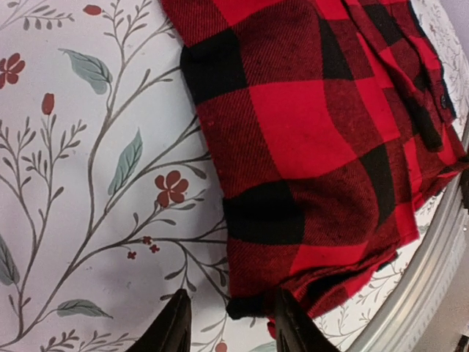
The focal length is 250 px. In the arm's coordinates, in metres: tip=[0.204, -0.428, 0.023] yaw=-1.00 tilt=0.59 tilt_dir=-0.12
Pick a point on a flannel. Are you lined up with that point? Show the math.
Flannel: pixel (325, 106)
Where the gripper would land: (224, 289)
Error right in the picture ≈ 0.036 m
Error up in the picture ≈ 0.079 m
Picture right, in the arm's axes = (cos(yaw), sin(yaw)) = (cos(-1.00), sin(-1.00)) = (0.540, -0.841)
Picture up, in the arm's axes = (-sin(yaw), cos(yaw)) = (0.841, 0.540)
Move = error right * picture right + error up * picture up = 0.036 * (0.540, -0.841) + 0.079 * (0.841, 0.540) = (0.086, 0.012) m
Goal = tip + move = (0.204, -0.428) + (0.086, 0.012) = (0.290, -0.416) m
Distance to move = sqrt(0.086^2 + 0.012^2) = 0.087 m
Lined up (within 0.02 m)? 0.087 >= 0.02, so no
